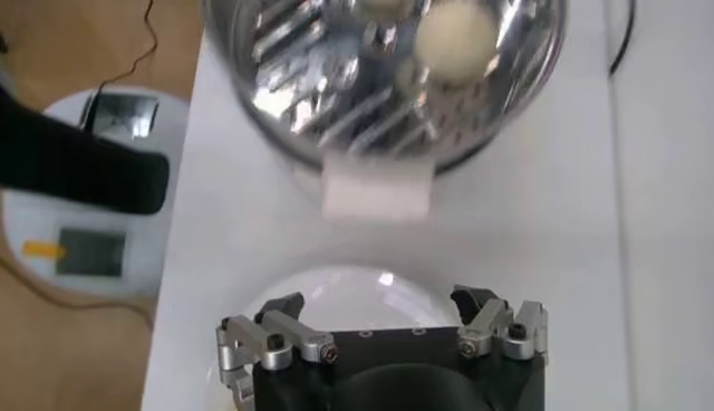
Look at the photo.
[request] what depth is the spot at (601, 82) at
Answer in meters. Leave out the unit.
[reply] 0.543
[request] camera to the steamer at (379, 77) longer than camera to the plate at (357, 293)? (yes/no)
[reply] no
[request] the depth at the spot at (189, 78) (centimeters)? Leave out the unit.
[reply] 125.9
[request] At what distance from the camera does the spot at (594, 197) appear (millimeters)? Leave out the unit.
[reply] 516
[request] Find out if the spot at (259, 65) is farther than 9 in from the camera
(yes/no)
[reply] yes
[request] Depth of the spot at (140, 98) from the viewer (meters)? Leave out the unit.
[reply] 1.021
